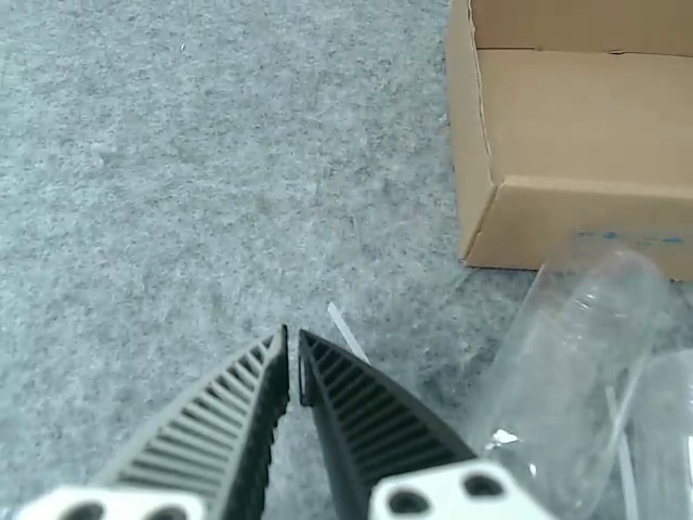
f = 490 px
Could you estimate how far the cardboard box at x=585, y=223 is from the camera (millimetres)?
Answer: 166
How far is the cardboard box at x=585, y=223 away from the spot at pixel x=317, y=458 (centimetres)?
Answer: 11.9
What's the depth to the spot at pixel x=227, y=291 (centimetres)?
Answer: 19.2
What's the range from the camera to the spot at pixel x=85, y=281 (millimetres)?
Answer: 197
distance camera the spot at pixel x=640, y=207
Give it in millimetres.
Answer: 156
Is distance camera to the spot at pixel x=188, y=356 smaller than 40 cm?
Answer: Yes.
